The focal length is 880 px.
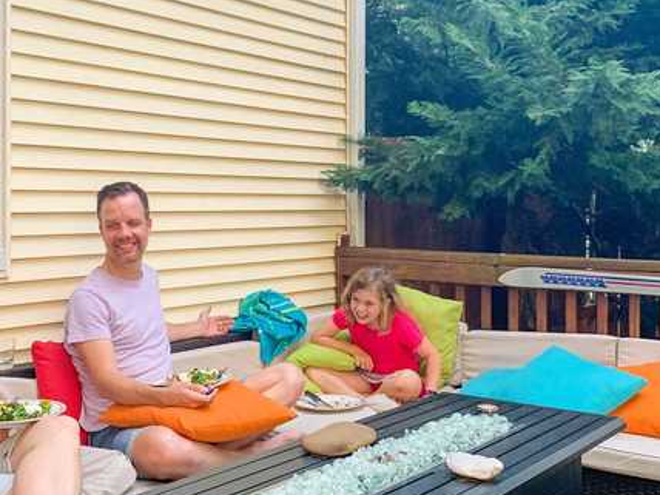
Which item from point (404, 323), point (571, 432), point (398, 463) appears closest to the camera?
point (398, 463)

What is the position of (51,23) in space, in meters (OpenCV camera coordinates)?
(-1.12, -0.90, 3.43)

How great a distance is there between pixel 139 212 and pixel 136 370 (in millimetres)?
583

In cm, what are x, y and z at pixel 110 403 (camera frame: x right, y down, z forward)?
(-78, 55, 308)

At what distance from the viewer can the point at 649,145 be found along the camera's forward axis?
5.05m

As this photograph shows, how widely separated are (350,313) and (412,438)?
1.58 meters

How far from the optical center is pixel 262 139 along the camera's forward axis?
4659 mm

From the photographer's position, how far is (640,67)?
244 inches

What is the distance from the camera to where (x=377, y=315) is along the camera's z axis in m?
4.05

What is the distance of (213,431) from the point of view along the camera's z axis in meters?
2.90

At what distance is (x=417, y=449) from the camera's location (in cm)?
250

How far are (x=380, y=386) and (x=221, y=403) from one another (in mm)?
1232

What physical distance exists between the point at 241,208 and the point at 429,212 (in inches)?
65.9

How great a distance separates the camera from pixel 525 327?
5723mm

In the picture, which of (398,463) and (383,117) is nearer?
(398,463)

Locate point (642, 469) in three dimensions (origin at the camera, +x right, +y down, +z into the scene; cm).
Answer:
(111, 79, 326)

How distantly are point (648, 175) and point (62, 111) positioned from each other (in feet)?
10.2

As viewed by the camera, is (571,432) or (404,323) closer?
(571,432)

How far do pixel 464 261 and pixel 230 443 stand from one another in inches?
86.3

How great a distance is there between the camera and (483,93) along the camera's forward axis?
5320 mm

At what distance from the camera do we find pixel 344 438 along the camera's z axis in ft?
8.14

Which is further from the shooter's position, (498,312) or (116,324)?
(498,312)

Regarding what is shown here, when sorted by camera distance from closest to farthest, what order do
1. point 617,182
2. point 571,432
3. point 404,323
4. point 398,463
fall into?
point 398,463 < point 571,432 < point 404,323 < point 617,182
